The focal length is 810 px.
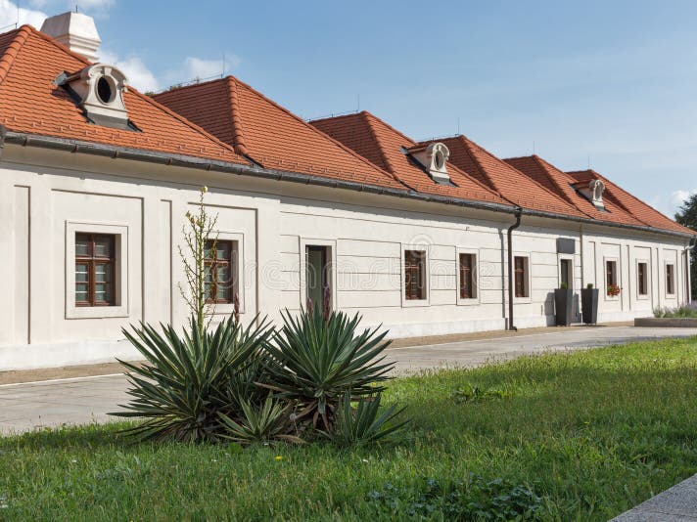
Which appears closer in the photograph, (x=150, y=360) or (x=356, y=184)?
(x=150, y=360)

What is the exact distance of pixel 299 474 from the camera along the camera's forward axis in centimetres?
504

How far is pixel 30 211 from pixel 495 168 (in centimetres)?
2005

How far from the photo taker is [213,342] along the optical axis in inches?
262

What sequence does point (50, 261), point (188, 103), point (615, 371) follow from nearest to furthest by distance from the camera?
1. point (615, 371)
2. point (50, 261)
3. point (188, 103)

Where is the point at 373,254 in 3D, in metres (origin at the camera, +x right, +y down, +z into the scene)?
(0.67, -0.17, 21.71)

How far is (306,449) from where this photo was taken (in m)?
6.00

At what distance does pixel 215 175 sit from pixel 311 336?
38.1ft

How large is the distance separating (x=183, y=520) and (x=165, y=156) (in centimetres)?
1284

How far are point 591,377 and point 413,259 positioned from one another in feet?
43.7

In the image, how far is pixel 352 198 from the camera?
69.3 ft

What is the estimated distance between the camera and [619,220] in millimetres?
33591

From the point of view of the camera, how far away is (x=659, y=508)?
396 cm

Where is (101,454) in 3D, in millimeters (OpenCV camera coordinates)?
(-1831, 1433, 6058)

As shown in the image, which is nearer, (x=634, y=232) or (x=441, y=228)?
(x=441, y=228)

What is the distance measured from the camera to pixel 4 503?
15.3ft

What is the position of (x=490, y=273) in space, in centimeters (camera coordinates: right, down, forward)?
(456, 39, 2597)

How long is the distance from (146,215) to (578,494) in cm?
1308

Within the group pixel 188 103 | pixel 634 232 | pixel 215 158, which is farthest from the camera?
pixel 634 232

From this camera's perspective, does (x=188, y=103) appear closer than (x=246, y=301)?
No

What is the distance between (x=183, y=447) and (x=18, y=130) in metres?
9.86

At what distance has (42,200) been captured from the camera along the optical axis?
14612 mm

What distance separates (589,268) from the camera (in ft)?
102
